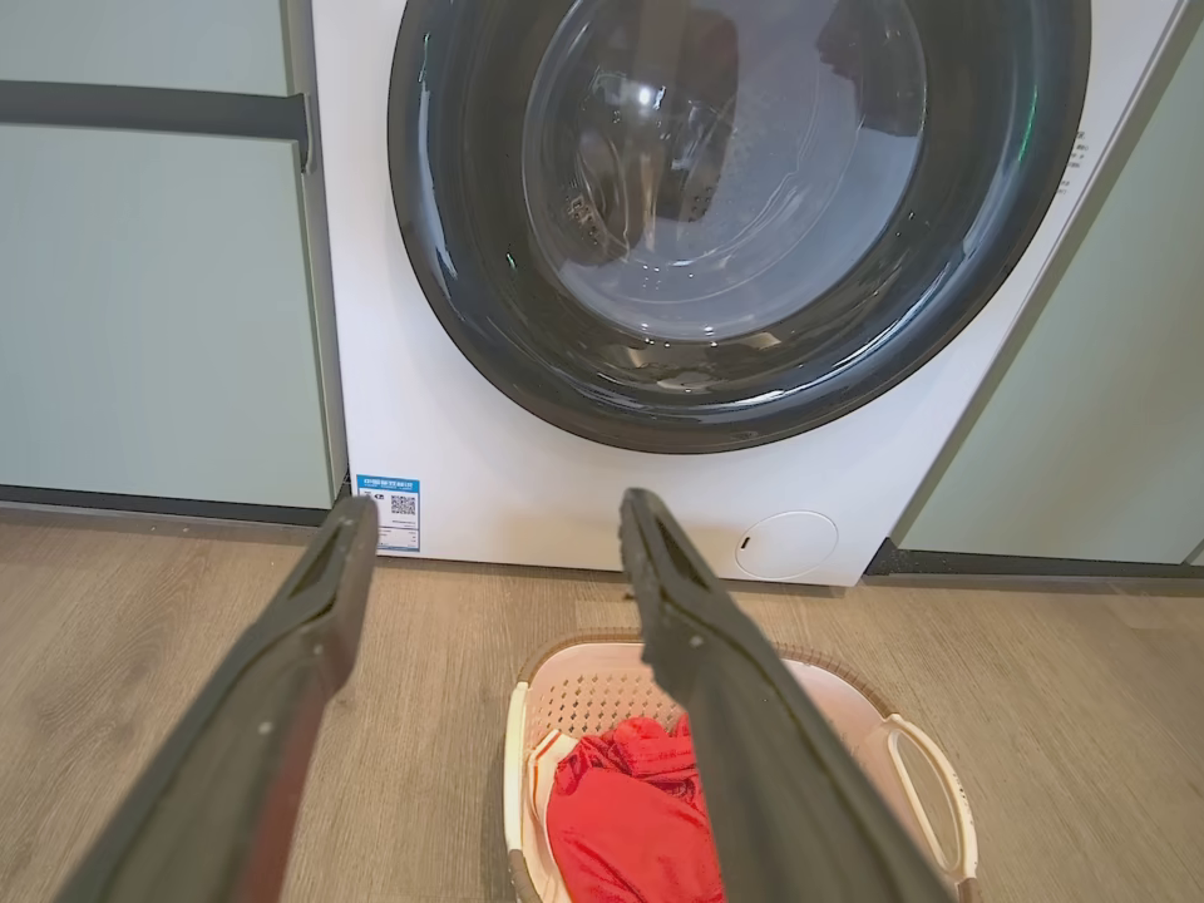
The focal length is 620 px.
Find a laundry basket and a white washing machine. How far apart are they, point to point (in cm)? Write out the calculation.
Laundry basket: at (587, 687), depth: about 50.4 cm
White washing machine: at (699, 208), depth: about 49.7 cm
Offset in the image plane: about 40.1 cm
Depth offset = 50.4 - 49.7 = 0.7 cm
Straight-line distance = sqrt(offset in the image plane^2 + depth offset^2) = sqrt(40.1^2 + 0.7^2) = 40.1 cm
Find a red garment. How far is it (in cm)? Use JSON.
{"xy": [626, 810], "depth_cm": 46.8}
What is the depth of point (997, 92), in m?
0.41
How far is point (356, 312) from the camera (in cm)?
53.1
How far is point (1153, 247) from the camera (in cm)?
50.8
